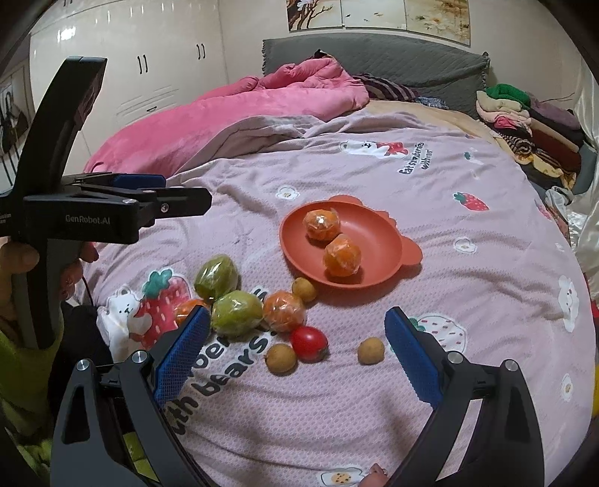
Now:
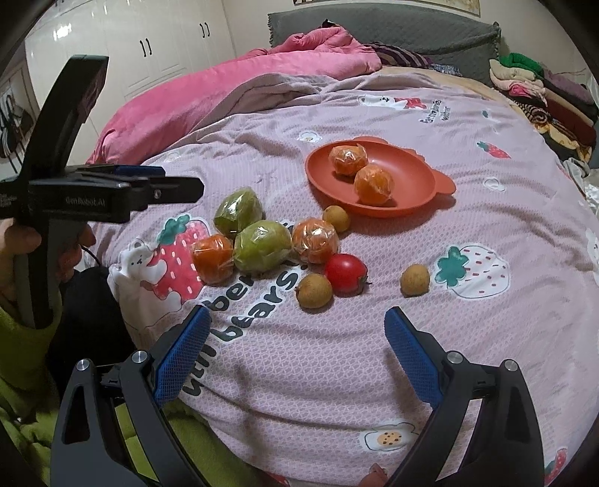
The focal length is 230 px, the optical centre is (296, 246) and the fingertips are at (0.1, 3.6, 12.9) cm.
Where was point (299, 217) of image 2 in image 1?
[271, 284]
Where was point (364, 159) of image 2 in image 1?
[336, 226]
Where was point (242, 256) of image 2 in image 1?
[219, 323]
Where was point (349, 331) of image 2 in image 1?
[308, 394]
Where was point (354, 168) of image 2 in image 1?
[326, 235]
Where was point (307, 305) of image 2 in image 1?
[273, 370]
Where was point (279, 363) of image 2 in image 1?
[249, 417]
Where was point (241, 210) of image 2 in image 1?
[218, 279]
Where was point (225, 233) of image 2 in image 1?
[204, 298]
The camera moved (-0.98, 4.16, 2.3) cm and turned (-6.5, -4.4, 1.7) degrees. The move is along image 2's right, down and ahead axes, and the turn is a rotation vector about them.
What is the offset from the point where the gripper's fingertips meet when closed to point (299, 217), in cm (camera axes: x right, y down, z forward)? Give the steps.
Same point in image 1: (271, 284)
Lens distortion: small
Corrected for the turn = (271, 284) rotated by (6.5, 4.4, -1.7) degrees = (290, 258)
Disparity in y = 258 - 217 = 41 px
Pixels from centre = 258 - 246 = 12 px
Depth = (focal length · move down - pixels from centre · move ahead) / disparity = (230 · 4.16 - 12 · 2.3) / 41 = (956.8 - 27.6) / 41 = 929.2 / 41 = 22.7 cm
Right of the camera = (x - centre x) · depth / focal length = (299 - 296) · 22.7 / 230 = 0.3 cm
Down from the camera = (y - centre y) · depth / focal length = (217 - 246) · 22.7 / 230 = -2.9 cm
From the fingertips = (right, down, depth) - fingertips = (0.3, -2.9, 22.7) - (0.1, 3.6, 12.9) = (0.2, -6.5, 9.8) cm
If I closed now, would that point be between the fingertips? no
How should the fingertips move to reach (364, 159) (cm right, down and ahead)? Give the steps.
Same point in image 1: (336, 226)
Lens distortion: too large to triangulate
Depth by eye ≈ 23.8 cm
Right of the camera ≈ 7.6 cm
Down from the camera ≈ -9.8 cm
From the fingertips = (right, down, depth) - fingertips = (7.6, -9.8, 23.8) - (0.1, 3.6, 12.9) = (7.5, -13.4, 10.9) cm
If I closed now, would that point be between the fingertips? no
